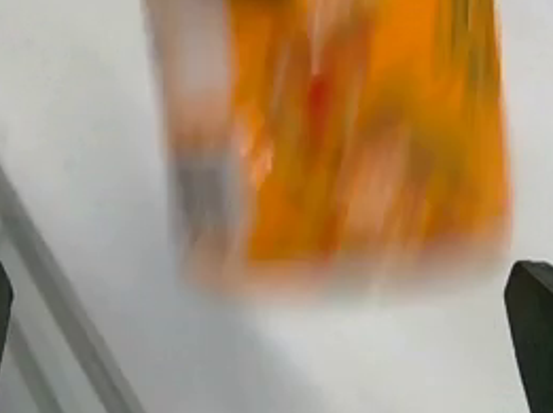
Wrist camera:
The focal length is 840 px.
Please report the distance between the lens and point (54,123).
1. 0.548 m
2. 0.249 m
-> 1. 0.548 m
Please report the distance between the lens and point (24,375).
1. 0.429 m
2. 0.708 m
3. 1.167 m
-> 1. 0.429 m
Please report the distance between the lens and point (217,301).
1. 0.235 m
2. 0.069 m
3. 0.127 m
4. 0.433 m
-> 4. 0.433 m
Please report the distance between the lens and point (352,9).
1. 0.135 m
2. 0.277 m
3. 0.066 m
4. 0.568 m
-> 1. 0.135 m
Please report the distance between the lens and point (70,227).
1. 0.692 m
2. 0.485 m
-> 2. 0.485 m
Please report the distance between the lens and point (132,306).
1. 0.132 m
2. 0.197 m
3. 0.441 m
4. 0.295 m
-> 3. 0.441 m
